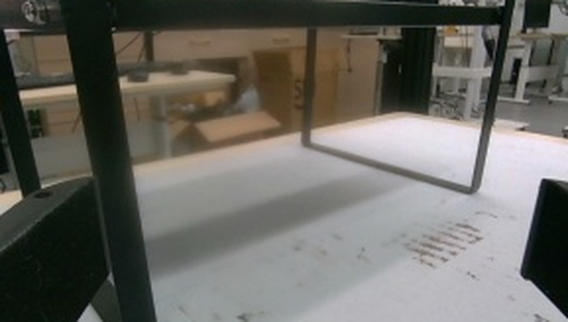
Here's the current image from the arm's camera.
Distance of point <394, 321> from the lens?
~20.5 centimetres.
I want to know how far point <433, 158> is from the camera.
~46.7 centimetres.
i need the depth for point <409, 126>
~61.0 centimetres.
Pick the farther one: point <274, 105> or point <205, 218>.
Point <274, 105>.
i need the depth for point <244, 103>
~263.0 centimetres.
What is the direct line distance between point <244, 103> and point <394, 321>?
~248.0 centimetres.
Report the depth value at point <65, 303>.
~6.9 centimetres.
